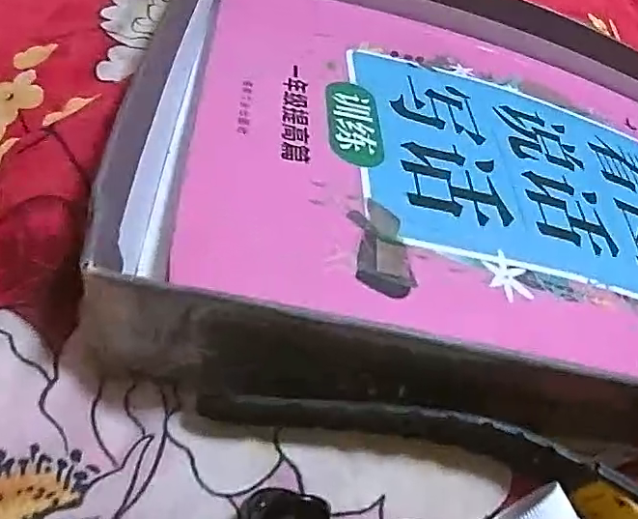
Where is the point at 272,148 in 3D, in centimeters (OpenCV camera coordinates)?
(-1.5, -3.7, 19.5)

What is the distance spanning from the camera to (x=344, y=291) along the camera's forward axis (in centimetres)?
16.4

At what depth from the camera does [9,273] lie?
0.145m

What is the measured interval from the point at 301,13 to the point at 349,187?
0.395ft

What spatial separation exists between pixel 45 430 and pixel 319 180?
114 mm

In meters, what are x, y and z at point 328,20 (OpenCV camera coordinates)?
(0.007, -0.114, 0.267)

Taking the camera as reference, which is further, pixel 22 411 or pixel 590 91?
pixel 590 91

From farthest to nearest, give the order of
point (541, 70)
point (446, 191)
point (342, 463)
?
point (541, 70) → point (446, 191) → point (342, 463)

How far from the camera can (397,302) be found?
0.545 feet

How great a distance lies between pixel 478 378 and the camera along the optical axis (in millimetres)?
132

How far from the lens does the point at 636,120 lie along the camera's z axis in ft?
0.984

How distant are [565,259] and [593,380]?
77mm

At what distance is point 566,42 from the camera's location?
299 millimetres

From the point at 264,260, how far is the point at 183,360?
0.042m

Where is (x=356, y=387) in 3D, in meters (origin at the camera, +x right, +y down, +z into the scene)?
(0.009, 0.029, 0.136)

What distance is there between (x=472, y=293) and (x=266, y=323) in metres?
0.080

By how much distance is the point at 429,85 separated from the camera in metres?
0.249

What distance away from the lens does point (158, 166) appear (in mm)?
169

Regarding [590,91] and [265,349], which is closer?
[265,349]

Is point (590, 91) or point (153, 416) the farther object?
point (590, 91)

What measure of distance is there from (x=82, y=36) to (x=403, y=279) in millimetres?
160

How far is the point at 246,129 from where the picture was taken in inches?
7.82

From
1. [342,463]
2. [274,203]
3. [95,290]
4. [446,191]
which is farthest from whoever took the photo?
[446,191]
